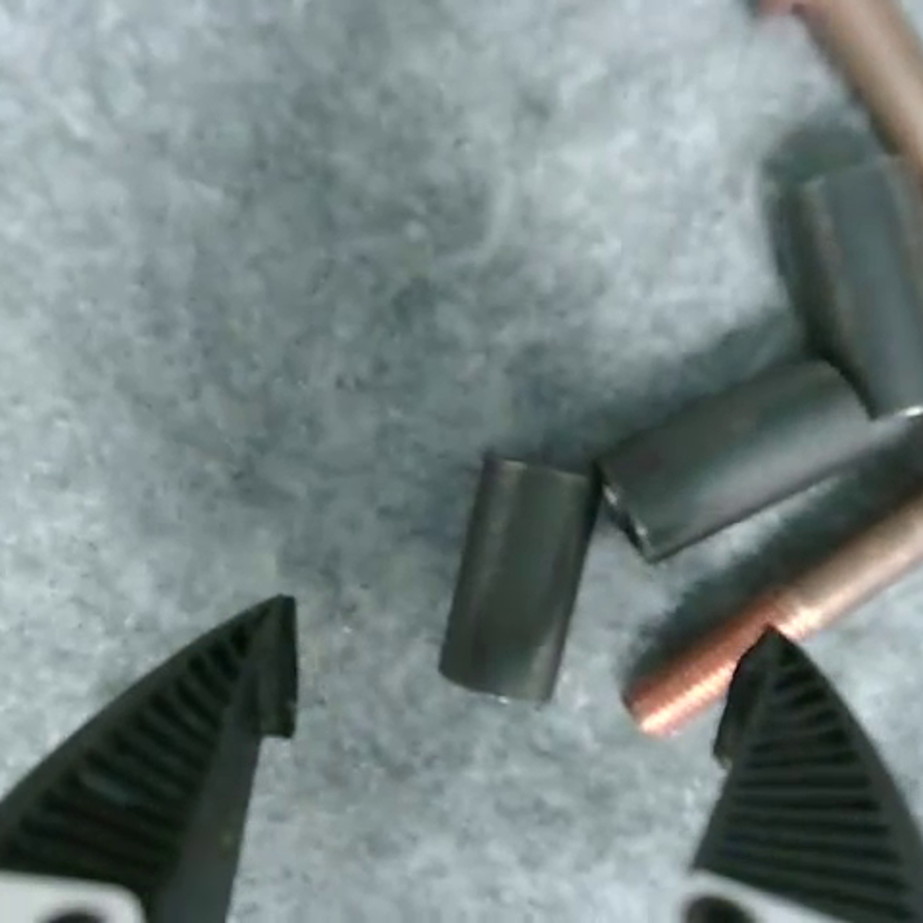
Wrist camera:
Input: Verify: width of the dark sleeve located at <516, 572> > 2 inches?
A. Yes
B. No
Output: B
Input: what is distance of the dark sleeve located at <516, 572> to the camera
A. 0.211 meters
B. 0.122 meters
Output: B
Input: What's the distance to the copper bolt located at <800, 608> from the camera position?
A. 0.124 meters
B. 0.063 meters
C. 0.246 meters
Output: A
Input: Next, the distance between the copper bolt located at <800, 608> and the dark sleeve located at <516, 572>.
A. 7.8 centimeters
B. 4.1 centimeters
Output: B
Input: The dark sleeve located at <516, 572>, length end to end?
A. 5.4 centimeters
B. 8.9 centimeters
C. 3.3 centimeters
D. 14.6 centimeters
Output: C
